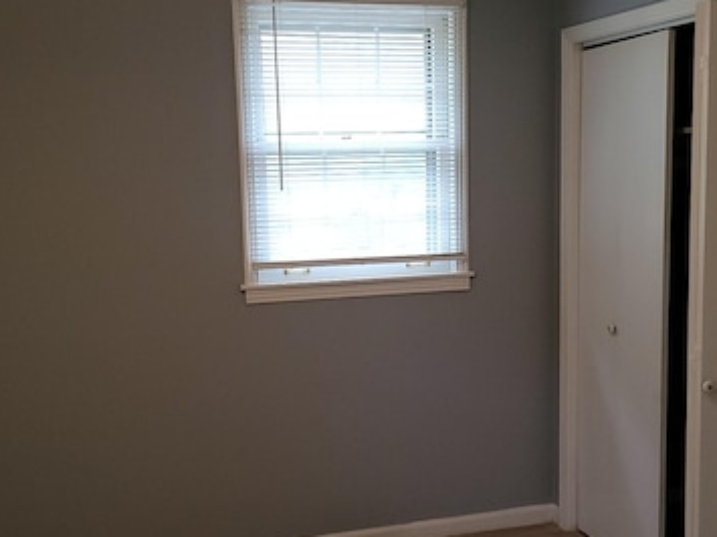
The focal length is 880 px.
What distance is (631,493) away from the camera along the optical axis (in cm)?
331

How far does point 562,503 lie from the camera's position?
147 inches

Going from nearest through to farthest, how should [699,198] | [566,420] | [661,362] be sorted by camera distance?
[699,198], [661,362], [566,420]

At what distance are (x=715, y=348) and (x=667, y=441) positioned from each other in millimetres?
814

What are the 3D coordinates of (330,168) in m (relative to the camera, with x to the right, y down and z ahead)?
(-0.11, -0.38, 3.40)

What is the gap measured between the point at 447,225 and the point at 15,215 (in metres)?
1.62

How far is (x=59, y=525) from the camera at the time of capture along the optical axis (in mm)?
3263

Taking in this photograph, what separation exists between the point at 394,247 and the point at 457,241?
271mm

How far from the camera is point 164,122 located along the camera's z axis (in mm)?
3213

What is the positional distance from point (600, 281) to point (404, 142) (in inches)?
37.2

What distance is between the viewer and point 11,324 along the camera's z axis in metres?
3.14

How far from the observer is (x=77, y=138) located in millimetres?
3140

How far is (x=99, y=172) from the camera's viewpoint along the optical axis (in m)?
3.17

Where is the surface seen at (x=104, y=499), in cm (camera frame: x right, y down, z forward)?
(-95, 87, 329)

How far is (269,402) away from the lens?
11.2 feet

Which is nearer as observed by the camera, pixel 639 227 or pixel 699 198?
pixel 699 198

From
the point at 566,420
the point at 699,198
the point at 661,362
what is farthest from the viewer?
the point at 566,420

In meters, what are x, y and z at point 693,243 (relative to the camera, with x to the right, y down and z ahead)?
(0.95, -0.07, 2.47)

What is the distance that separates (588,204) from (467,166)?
1.65ft

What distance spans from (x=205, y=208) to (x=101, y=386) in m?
0.75

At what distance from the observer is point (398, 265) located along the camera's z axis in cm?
353

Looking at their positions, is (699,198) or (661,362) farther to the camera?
(661,362)
